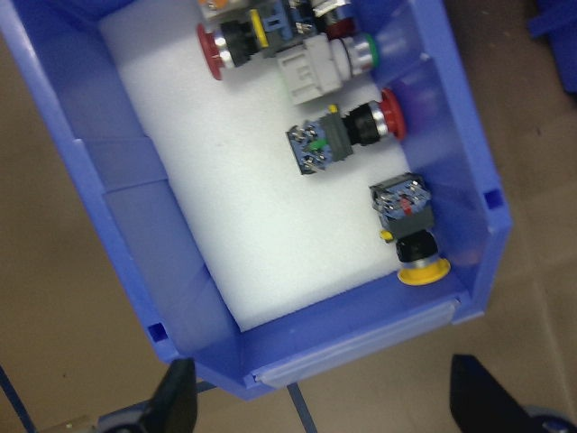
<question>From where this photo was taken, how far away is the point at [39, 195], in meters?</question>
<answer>0.35 meters</answer>
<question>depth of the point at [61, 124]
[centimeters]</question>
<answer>21 centimeters</answer>
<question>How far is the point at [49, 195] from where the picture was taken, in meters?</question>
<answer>0.35 meters</answer>
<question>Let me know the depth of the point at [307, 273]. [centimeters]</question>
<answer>34 centimeters</answer>
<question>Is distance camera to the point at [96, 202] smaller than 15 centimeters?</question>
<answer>no</answer>
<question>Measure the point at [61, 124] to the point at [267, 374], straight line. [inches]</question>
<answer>8 inches</answer>
